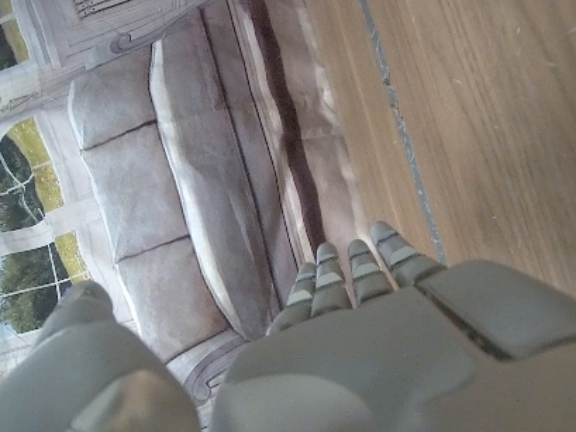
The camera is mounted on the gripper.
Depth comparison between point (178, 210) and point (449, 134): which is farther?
Point (178, 210).
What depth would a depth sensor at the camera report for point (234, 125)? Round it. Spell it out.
Fifty-five centimetres.
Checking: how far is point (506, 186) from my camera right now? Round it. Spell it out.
Eighteen centimetres.
